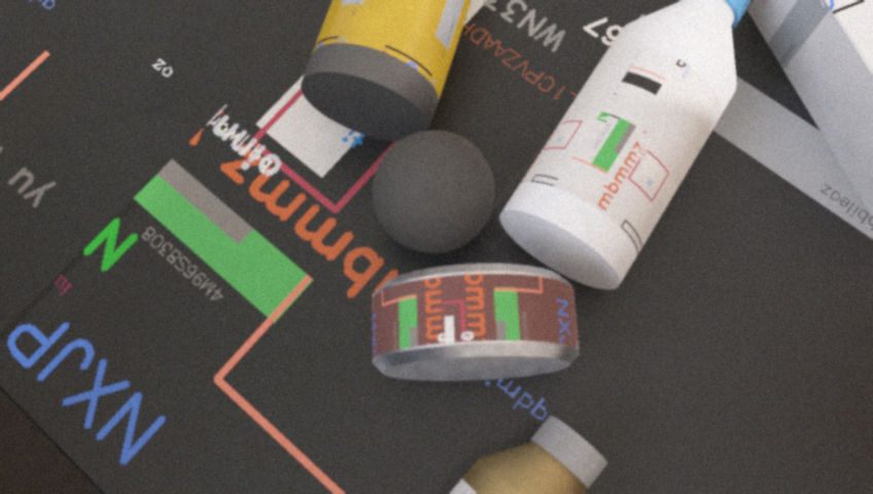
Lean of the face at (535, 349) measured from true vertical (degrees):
37
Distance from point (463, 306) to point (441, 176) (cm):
7.0
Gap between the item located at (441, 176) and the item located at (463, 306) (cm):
2.1
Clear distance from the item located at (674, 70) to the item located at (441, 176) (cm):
0.5
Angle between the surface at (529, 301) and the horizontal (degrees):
30
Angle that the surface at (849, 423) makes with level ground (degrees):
0
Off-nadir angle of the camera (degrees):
17
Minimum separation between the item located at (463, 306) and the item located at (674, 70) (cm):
1.5
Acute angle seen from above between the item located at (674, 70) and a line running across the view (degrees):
57
